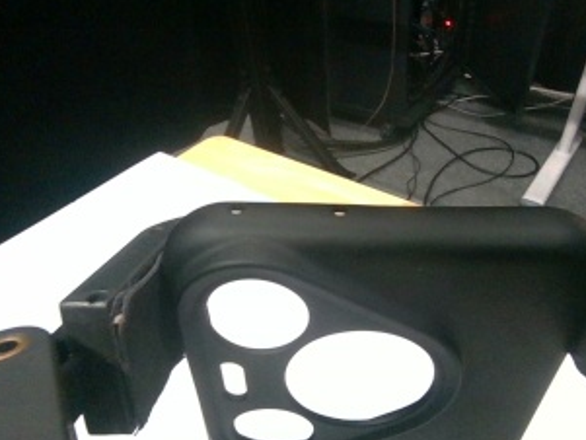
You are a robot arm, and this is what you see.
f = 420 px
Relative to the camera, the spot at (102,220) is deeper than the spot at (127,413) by 0.405 m.
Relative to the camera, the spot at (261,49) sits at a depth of 1.438 m.
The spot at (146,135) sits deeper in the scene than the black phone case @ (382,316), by 1.281 m.
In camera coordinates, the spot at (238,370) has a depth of 0.083 m.
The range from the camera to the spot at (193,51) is 1.385 m.
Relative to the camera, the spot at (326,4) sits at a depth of 1.306 m.
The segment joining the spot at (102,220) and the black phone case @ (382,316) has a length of 0.462 m.
